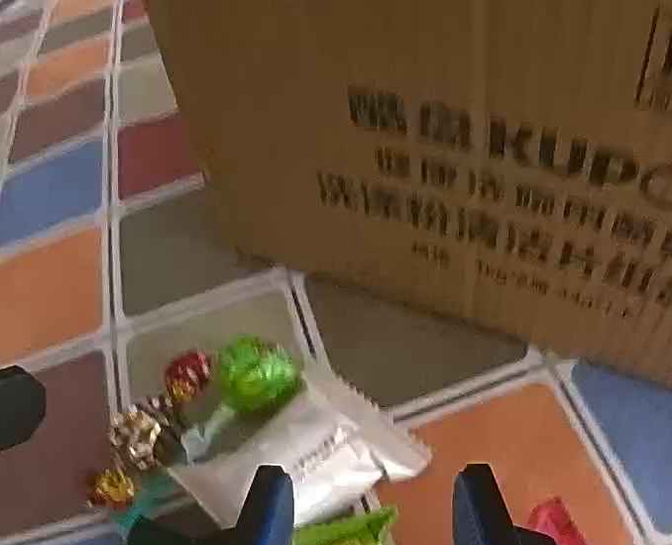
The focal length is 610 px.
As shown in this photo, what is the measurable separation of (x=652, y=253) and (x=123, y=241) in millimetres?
218

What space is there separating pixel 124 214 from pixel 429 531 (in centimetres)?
20.0

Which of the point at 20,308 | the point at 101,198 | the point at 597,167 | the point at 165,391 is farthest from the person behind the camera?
the point at 101,198

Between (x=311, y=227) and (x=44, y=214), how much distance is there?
166 millimetres

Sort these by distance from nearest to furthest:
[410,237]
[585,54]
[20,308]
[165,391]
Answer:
[585,54], [410,237], [165,391], [20,308]

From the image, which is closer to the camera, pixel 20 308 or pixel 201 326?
pixel 201 326

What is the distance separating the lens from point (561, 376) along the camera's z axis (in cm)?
19.5

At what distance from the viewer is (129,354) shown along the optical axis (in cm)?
22.6

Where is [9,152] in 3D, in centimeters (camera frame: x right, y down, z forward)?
(-20.6, -7.8, 34.1)

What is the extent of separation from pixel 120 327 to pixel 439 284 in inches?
5.01

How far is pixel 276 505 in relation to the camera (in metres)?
0.097

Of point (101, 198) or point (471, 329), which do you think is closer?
point (471, 329)

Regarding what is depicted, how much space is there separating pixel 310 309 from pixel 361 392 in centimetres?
4.1

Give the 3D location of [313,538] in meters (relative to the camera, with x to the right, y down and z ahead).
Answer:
(-0.007, 0.070, 0.152)

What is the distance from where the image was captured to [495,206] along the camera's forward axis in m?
0.160

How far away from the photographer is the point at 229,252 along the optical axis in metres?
0.253

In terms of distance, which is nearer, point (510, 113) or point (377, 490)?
point (510, 113)

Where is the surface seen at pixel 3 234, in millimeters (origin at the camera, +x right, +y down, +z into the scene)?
(-175, -23, 288)

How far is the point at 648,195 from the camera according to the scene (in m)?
0.130

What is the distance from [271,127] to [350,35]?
47 mm

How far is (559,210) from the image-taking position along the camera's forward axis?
0.489ft

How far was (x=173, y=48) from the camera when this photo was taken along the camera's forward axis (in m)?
0.169

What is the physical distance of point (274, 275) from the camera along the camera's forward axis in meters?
0.241
